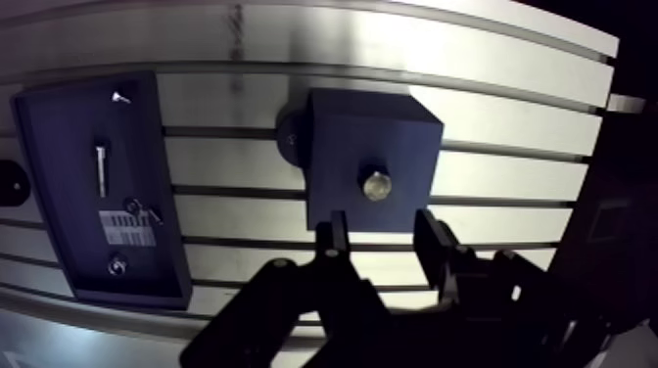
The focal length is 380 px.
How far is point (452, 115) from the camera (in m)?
0.273
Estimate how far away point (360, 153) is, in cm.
20.9
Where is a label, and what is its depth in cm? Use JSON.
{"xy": [126, 228], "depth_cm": 30.0}
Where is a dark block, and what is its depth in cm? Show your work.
Pixel: (378, 130)
Edge pixels: (311, 159), (434, 164)
Apparent size = sqrt((434 - 311)^2 + (164 - 159)^2) = 123 px
Real size ≈ 7.2 cm
Distance from the camera = focal length * real size / apparent size = 380 * 7.2 / 123 = 22.2 cm
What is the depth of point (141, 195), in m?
0.287
